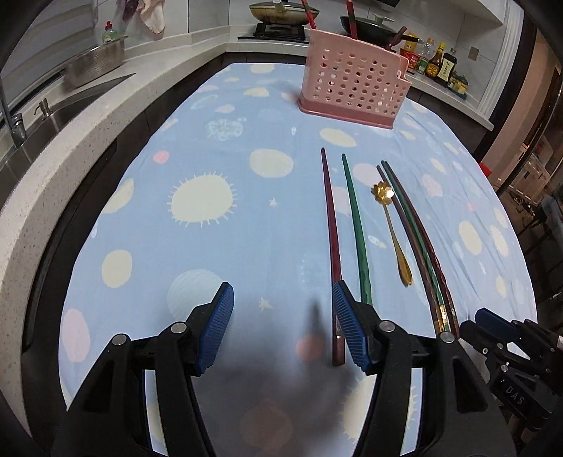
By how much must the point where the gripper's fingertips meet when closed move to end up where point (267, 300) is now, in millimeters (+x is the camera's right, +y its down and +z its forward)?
(-11, 17, 20)

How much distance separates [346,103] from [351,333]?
342 mm

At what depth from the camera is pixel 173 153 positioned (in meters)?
0.226

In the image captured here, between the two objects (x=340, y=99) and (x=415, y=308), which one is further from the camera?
(x=340, y=99)

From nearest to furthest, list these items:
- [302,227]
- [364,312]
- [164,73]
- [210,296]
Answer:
[364,312] → [210,296] → [302,227] → [164,73]

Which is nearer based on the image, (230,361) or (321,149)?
(230,361)

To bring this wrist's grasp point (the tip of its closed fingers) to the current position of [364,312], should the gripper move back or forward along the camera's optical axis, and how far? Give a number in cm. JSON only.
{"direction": "back", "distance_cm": 4.3}

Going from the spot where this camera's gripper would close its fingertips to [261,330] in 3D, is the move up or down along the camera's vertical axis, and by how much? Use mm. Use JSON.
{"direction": "down", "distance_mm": 36}

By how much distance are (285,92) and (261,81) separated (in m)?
0.083

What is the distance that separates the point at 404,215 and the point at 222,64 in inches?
31.00

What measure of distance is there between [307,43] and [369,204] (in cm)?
81.4

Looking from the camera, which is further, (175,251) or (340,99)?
(340,99)

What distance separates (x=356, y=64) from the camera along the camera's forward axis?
242 mm

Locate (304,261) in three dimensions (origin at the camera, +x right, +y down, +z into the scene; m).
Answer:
(0.018, 0.027, 0.172)

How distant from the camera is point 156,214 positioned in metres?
0.179

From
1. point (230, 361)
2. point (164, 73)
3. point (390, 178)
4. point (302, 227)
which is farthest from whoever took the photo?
point (164, 73)

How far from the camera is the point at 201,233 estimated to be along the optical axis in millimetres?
175

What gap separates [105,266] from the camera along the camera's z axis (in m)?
0.141

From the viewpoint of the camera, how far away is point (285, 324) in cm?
14.2

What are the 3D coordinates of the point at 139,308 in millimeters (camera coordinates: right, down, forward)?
(-108, 61, 130)

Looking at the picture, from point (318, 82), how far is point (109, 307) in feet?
1.255

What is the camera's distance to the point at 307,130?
286 millimetres

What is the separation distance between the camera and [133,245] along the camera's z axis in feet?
0.518

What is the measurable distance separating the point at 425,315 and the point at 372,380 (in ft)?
0.251

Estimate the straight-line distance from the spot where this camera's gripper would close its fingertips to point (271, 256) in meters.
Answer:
0.043

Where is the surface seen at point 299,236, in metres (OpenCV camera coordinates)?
(0.015, 0.007, 0.185)

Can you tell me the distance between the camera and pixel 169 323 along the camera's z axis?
0.425 ft
